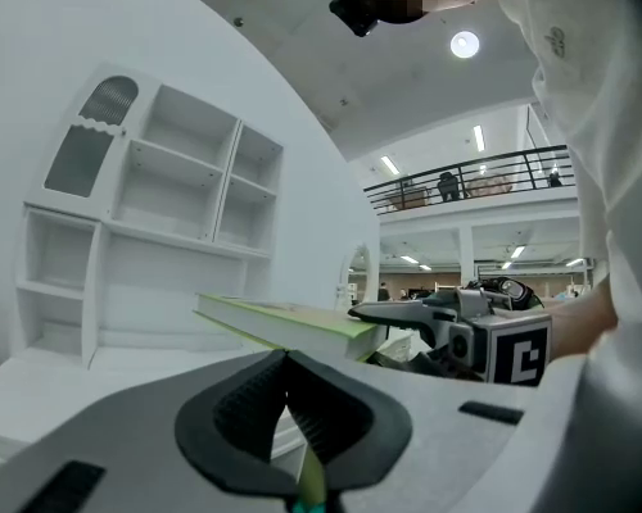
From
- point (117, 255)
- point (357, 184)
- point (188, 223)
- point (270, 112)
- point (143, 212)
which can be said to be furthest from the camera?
point (357, 184)

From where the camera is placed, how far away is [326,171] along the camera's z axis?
5.299 ft

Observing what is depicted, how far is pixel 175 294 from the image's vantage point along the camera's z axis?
0.727m

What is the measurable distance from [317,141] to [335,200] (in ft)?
1.798

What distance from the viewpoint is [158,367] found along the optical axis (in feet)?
1.615

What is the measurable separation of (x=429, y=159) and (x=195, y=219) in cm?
565.8

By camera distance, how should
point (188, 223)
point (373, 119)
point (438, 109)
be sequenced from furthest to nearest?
point (373, 119) → point (438, 109) → point (188, 223)

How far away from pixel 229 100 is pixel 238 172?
0.519 meters

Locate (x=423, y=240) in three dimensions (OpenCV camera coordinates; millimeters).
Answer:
(2504, -390, 4600)

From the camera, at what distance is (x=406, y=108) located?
3.654m

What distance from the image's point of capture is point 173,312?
0.714 meters

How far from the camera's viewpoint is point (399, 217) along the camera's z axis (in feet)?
12.801

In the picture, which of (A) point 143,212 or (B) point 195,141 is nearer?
(A) point 143,212

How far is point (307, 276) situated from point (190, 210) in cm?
86.0

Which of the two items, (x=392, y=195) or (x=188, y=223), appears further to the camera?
(x=392, y=195)

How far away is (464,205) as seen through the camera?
10.286ft

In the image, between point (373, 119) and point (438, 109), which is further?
point (373, 119)

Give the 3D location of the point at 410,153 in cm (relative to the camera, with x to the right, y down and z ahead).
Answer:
(234.2, -261.0, 454.4)

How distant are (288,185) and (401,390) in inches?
52.63

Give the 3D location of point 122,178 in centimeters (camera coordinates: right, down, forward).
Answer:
(-73.7, -30.8, 47.5)

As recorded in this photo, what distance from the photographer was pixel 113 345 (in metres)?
0.476

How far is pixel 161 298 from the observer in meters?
0.676

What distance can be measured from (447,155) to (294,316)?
593.4 cm
